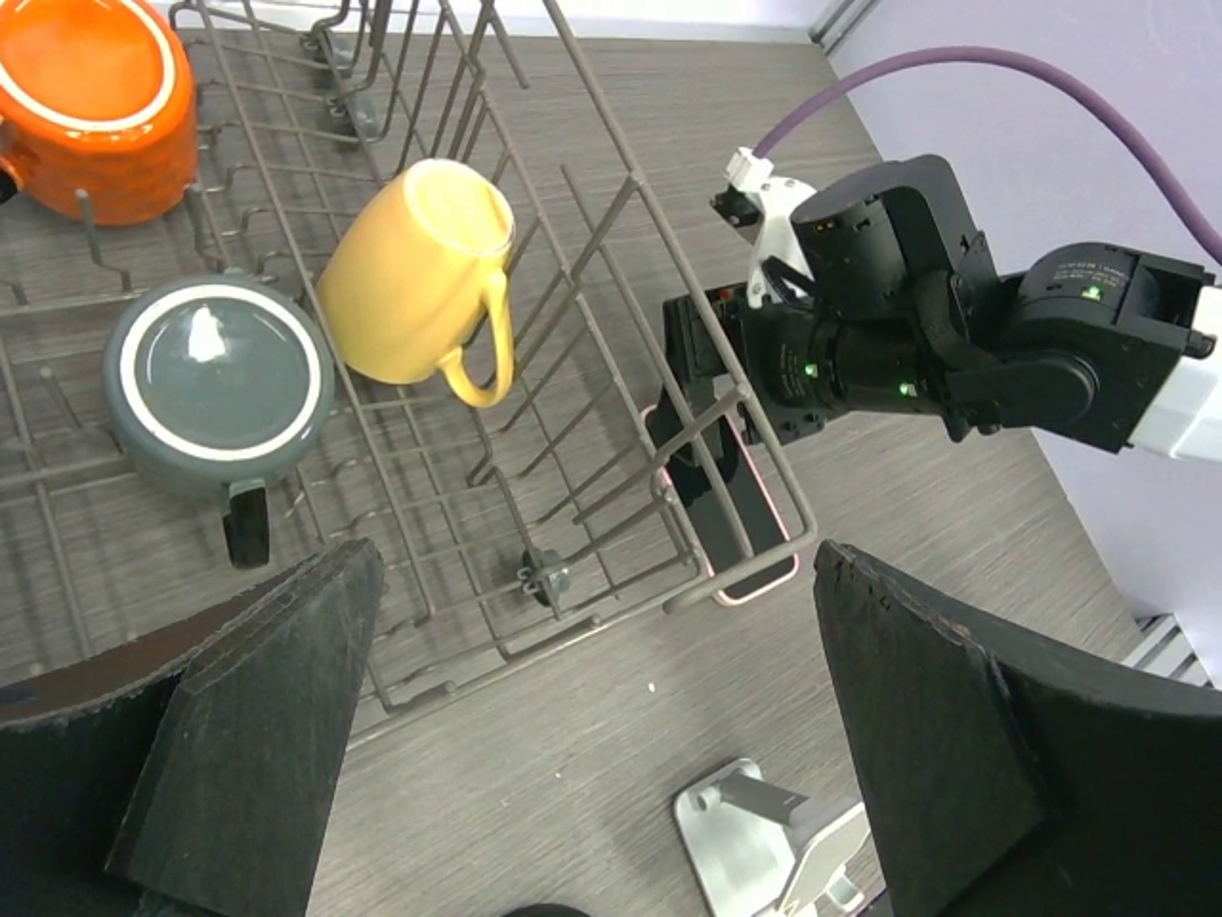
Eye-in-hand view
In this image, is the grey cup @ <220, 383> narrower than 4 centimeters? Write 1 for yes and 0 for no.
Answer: 0
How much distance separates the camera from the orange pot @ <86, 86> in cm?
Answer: 32.2
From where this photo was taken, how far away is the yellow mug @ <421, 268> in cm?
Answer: 34.3
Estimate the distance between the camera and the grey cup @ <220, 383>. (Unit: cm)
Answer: 29.2
